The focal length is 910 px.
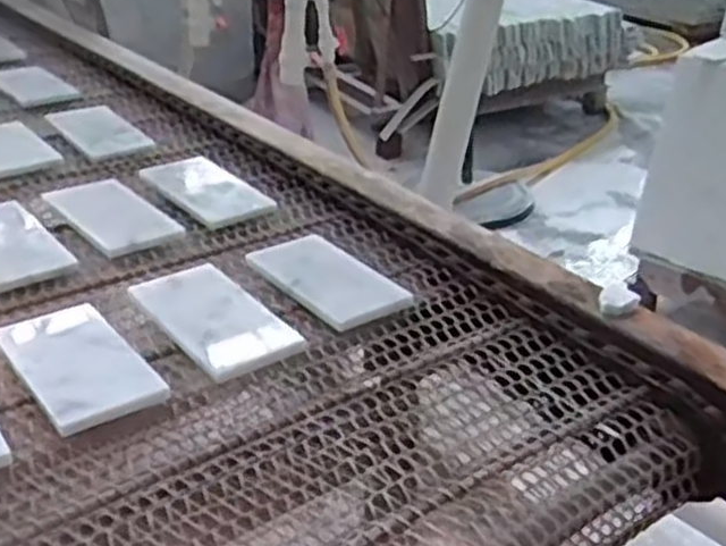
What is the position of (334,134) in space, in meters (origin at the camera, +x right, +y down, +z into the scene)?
(-0.076, -0.371, 2.438)

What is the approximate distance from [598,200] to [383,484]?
2241 millimetres

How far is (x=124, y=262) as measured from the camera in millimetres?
817

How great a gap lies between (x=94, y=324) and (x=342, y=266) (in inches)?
8.25

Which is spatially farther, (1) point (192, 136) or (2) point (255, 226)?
(1) point (192, 136)

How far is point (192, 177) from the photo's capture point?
0.95 meters

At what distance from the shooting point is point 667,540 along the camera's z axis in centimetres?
146.1

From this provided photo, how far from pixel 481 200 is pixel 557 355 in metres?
1.81

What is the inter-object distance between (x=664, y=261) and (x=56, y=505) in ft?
5.81

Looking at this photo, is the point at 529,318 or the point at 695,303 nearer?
the point at 529,318

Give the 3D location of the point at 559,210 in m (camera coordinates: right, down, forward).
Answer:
(0.576, -0.183, 2.606)

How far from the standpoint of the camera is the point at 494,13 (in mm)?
1672

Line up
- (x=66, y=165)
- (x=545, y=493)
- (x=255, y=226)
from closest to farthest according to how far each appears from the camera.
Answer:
(x=545, y=493) < (x=255, y=226) < (x=66, y=165)

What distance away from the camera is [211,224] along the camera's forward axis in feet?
2.88

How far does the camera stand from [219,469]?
59.4 cm

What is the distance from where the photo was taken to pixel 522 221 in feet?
8.36

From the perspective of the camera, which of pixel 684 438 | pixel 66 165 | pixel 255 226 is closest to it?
pixel 684 438

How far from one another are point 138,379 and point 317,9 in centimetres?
168.5

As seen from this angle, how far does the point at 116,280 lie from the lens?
31.23 inches

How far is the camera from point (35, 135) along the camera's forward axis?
1049 mm

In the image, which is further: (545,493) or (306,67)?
(306,67)

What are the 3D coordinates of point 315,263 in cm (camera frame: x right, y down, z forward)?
(-4.0, -0.8, 79.8)

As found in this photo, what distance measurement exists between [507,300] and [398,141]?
2.04m
